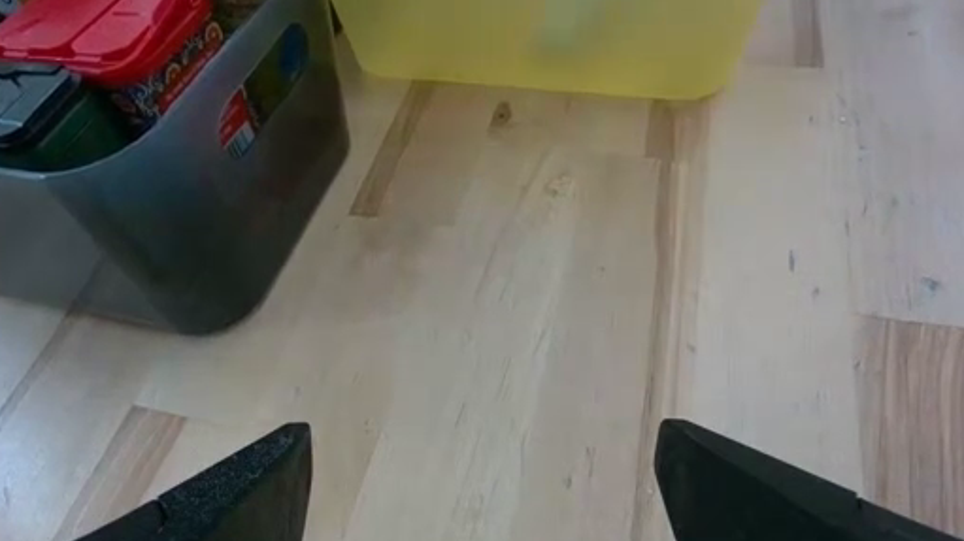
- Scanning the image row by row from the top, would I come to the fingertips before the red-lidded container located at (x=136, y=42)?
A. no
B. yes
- A. no
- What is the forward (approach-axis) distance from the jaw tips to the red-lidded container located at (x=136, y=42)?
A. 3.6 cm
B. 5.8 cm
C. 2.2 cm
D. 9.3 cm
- D. 9.3 cm
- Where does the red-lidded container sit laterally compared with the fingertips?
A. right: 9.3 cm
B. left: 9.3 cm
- B. left: 9.3 cm
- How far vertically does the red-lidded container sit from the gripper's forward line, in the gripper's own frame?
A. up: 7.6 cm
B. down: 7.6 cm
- A. up: 7.6 cm
